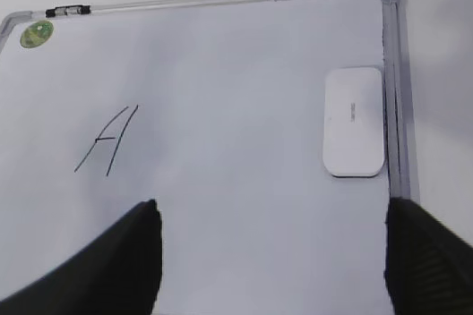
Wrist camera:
Can I get the width of the eraser?
It's about 6.1 cm across.
Estimate how far from the lens the eraser is.
Roughly 46.4 cm.
